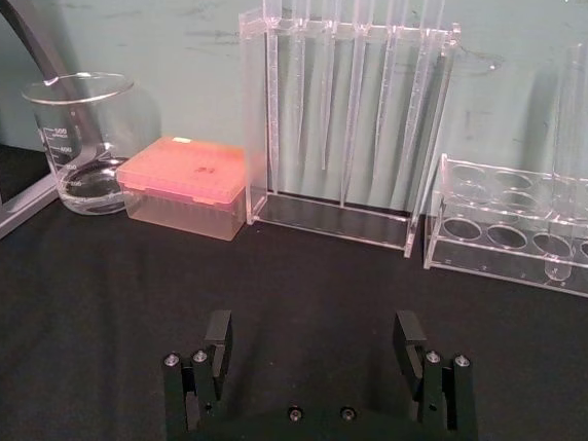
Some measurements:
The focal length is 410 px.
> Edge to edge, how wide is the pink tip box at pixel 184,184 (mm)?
The pink tip box at pixel 184,184 has a width of 118 mm.
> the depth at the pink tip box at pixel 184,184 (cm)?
The range from the camera to the pink tip box at pixel 184,184 is 35.3 cm.
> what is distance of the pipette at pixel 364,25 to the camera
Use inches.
The distance between the lens and the pipette at pixel 364,25 is 12.3 in.
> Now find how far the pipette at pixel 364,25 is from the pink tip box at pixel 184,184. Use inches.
A string stretched from the pink tip box at pixel 184,184 to the pipette at pixel 364,25 would measure 7.8 in.
